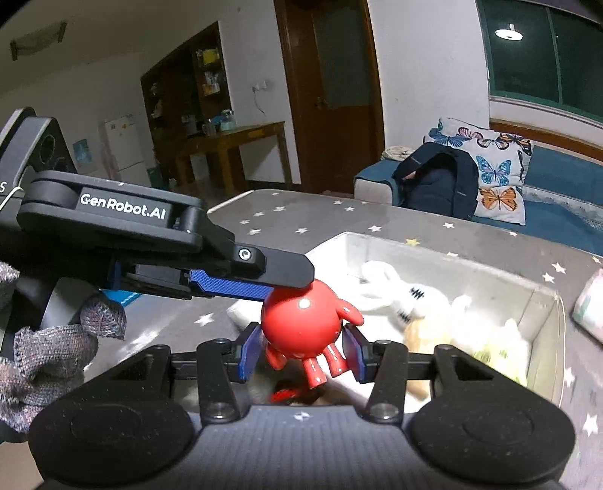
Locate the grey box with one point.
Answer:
[542, 298]

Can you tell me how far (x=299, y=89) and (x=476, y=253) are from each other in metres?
2.30

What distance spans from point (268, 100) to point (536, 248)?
257.9 centimetres

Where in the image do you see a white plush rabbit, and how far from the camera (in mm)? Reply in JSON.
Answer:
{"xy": [399, 298], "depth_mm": 275}

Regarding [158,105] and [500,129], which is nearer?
[500,129]

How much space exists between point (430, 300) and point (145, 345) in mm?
350

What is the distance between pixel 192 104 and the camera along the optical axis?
10.706 ft

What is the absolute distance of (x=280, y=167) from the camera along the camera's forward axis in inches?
105.38

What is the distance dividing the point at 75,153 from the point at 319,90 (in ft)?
11.96

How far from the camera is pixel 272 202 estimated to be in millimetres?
717

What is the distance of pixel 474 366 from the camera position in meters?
0.07

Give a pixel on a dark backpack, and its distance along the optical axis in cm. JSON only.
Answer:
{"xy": [437, 185], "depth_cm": 114.3}

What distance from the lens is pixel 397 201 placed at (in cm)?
124.5

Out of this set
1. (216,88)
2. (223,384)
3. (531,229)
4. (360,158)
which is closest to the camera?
(223,384)

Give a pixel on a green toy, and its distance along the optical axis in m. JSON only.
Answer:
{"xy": [497, 347], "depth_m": 0.186}

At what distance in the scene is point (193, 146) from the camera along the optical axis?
7.098ft

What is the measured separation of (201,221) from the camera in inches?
3.85

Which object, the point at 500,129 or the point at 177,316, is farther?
the point at 500,129

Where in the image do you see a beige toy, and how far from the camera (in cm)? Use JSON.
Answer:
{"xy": [414, 332], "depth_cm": 23.4}

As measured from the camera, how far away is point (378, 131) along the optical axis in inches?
74.77

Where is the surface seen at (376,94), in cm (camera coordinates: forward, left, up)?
(174.6, -55.5, 122.6)

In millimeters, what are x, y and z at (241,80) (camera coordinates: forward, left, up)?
(2386, 602, 1848)
